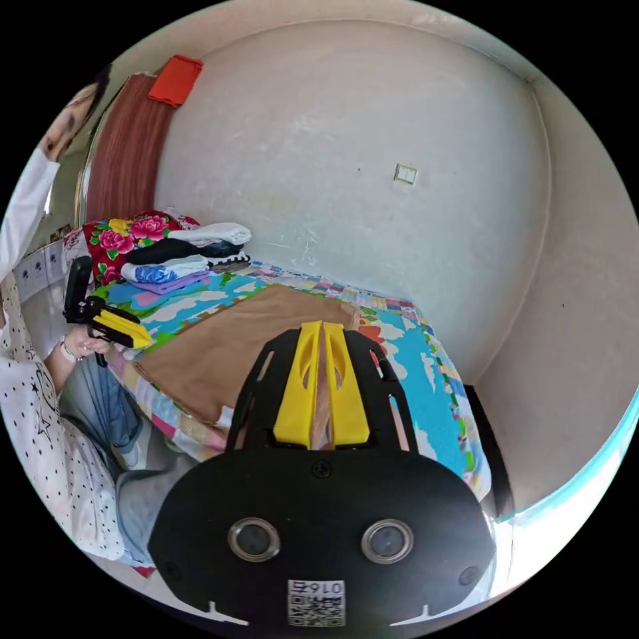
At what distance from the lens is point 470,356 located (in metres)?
1.515

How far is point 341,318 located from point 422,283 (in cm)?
91.0

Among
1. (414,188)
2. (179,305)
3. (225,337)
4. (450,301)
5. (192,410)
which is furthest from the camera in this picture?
(450,301)

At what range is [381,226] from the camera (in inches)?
48.39

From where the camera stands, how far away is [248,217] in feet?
4.627

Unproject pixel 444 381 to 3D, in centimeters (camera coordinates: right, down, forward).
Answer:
(44.5, 20.3, 57.2)

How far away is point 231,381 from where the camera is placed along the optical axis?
429 mm

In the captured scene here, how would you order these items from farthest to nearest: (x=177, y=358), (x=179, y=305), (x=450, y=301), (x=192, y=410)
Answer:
(x=450, y=301)
(x=179, y=305)
(x=177, y=358)
(x=192, y=410)

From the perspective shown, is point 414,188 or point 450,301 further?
point 450,301

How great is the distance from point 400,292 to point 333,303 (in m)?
0.710

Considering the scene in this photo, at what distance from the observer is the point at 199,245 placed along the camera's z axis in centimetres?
105.0

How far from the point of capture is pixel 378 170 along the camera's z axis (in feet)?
3.365

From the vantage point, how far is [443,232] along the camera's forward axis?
3.694 feet

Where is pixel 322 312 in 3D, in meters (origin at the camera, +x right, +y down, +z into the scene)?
(0.007, -0.062, 0.901)

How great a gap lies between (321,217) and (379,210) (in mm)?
443

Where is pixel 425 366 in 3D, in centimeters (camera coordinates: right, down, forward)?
(39.3, 15.5, 63.4)

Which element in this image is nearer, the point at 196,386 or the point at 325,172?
the point at 196,386

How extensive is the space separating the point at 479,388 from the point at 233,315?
2.376m

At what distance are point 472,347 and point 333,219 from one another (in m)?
1.734

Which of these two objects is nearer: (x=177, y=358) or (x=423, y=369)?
(x=177, y=358)

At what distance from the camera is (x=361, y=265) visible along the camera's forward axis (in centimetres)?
140.3

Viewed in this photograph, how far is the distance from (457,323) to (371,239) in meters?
1.052

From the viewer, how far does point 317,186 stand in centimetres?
118.2
